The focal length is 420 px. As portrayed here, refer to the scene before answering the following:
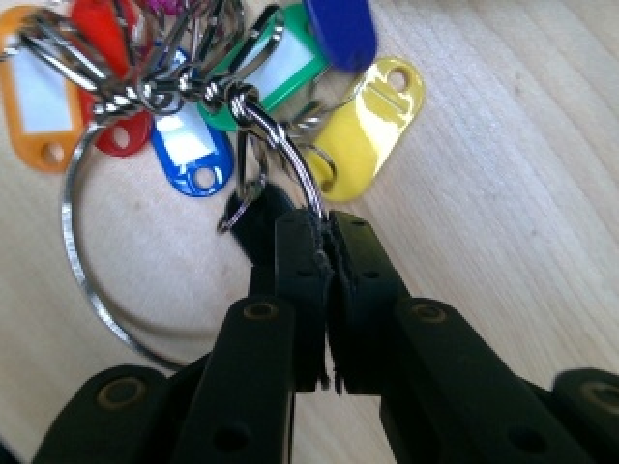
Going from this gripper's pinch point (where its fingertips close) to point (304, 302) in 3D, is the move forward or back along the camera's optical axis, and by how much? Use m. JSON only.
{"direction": "back", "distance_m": 0.033}

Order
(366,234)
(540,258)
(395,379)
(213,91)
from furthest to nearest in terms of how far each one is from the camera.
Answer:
(540,258), (213,91), (366,234), (395,379)

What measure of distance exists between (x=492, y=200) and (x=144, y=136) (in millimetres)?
114

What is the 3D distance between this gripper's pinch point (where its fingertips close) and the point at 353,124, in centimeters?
4.2

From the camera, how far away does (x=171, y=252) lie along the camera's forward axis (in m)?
0.137

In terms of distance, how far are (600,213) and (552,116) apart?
0.123 feet

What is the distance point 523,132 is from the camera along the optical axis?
0.139 metres

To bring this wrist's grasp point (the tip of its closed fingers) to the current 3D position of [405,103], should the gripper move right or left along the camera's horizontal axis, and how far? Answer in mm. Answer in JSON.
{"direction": "right", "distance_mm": 26}

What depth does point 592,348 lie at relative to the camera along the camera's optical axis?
15.7 cm

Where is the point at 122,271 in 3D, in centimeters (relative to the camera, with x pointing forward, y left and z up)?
(13.8, 6.3, -1.3)

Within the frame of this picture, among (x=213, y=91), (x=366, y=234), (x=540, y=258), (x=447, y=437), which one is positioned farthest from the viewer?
(x=540, y=258)

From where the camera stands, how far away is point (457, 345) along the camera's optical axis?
6.6cm

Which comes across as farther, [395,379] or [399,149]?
[399,149]

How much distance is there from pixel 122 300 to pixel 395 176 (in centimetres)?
10.0

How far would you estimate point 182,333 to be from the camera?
14.4 centimetres

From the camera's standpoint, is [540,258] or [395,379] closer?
[395,379]

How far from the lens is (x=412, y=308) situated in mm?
76

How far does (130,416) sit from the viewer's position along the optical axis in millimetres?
51

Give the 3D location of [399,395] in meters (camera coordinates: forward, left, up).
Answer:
(0.071, -0.015, -0.027)

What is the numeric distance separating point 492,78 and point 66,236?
0.146 m

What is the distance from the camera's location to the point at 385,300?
0.080 metres

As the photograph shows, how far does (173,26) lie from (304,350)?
0.099 m

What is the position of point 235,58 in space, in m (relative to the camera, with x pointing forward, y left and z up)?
(0.122, 0.022, 0.051)

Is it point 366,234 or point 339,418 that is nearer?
point 366,234

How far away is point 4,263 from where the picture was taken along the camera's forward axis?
13.5cm

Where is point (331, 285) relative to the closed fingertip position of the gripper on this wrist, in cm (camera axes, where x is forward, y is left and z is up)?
(-2.4, -0.2, -0.5)

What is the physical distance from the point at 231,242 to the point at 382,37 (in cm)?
8.0
